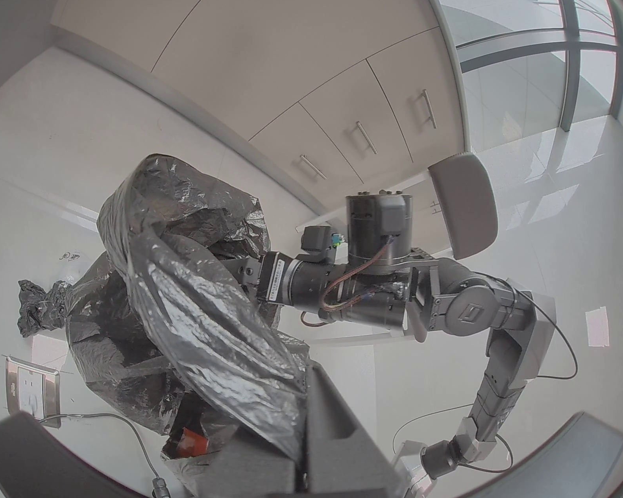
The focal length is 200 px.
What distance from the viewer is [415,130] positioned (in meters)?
0.60

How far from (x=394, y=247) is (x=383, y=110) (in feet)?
1.97

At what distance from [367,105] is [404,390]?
1525 mm

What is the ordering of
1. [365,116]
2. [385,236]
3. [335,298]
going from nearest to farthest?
[385,236] → [335,298] → [365,116]

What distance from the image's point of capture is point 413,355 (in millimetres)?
1157

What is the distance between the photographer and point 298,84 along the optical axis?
46.9 cm

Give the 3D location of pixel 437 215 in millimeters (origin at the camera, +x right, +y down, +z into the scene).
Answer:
(723, -194, 1064)

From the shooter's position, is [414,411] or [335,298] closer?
[335,298]

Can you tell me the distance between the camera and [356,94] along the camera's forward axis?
0.50 m

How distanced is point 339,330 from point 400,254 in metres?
0.95

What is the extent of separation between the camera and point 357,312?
174 millimetres

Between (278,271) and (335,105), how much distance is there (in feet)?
1.87

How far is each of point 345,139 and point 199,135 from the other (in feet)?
1.68

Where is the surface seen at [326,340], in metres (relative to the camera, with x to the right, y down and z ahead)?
(0.057, 0.340, 0.716)

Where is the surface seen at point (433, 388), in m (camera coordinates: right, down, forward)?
(0.767, 0.848, 0.987)

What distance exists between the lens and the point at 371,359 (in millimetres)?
1248

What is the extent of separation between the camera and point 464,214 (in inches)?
24.79

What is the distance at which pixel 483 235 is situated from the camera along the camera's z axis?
2.105 ft

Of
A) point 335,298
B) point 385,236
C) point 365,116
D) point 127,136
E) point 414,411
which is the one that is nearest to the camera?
point 385,236

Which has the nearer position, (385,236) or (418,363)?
(385,236)

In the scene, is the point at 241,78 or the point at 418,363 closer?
the point at 241,78

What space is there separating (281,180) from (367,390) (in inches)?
52.03

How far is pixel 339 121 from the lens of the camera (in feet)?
1.91
